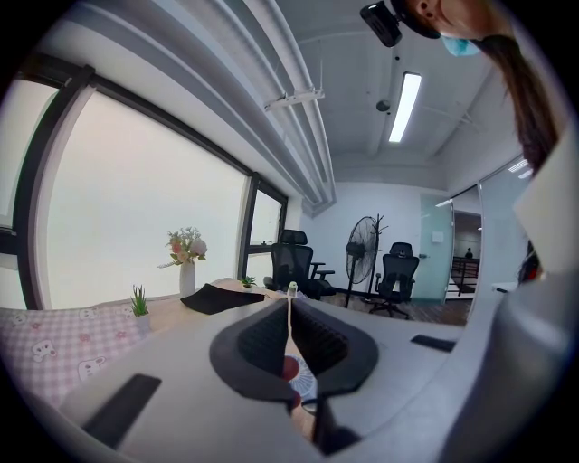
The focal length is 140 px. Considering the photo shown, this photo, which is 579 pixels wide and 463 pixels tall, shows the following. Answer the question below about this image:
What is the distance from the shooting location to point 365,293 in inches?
101.30

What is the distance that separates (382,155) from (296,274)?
3.424m

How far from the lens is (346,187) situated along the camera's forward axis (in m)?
2.976

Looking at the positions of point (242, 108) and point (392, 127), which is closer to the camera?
point (242, 108)

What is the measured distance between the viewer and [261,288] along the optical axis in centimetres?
82.2

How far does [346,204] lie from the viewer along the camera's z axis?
2935 mm

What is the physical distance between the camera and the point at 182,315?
39.6 centimetres

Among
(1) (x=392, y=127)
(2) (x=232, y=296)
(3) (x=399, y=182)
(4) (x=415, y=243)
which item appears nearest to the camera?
(2) (x=232, y=296)

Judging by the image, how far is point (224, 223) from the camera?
4.224ft

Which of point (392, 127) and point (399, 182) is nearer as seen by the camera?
point (392, 127)

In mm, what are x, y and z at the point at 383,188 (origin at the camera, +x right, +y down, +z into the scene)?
(2125, -974, 2658)

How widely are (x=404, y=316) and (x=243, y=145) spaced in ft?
10.406

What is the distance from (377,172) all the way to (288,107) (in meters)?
2.896

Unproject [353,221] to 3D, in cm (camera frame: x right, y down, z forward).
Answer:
(141.1, -22.9, 283.3)

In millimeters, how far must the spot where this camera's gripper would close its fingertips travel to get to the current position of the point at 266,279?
1219

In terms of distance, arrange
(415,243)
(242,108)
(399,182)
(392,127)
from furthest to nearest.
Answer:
1. (399,182)
2. (415,243)
3. (392,127)
4. (242,108)

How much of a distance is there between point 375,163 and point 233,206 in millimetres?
3321

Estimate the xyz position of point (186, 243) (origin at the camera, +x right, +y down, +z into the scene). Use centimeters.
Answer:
(-43.5, 5.2, 50.1)

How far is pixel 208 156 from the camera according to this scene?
3.301 ft

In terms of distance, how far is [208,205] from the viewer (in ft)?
3.583

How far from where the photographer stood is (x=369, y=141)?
2422 mm

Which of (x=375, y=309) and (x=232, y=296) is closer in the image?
(x=232, y=296)

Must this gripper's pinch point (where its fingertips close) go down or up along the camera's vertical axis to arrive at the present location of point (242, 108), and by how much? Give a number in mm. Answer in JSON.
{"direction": "up", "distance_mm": 998}

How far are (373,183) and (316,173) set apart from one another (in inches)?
72.41

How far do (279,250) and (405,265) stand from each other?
5.905 feet

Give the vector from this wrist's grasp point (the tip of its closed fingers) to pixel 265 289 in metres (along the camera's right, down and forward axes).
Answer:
(-0.157, 0.317, 0.709)

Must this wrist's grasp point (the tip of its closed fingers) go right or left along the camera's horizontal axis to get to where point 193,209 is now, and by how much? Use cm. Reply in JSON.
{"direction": "left", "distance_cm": 77.7}
